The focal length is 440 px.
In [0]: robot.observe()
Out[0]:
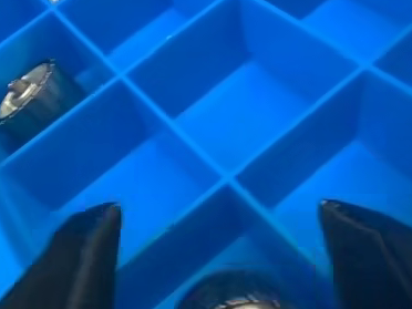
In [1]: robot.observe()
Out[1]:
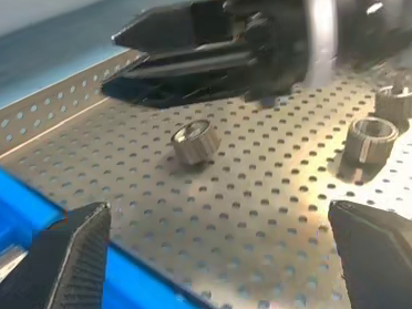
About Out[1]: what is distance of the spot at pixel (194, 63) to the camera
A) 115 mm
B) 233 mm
B

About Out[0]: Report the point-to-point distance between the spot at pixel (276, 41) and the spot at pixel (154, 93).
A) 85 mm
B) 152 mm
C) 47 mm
C

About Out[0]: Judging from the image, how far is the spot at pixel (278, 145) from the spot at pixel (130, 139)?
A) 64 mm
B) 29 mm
A

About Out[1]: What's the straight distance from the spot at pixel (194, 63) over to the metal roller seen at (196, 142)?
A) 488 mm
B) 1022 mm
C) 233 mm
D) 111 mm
D

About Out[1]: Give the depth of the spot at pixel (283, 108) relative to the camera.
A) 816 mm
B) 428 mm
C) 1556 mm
B

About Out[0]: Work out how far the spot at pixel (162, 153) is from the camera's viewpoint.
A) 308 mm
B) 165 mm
B

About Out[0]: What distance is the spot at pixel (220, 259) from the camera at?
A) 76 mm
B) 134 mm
B

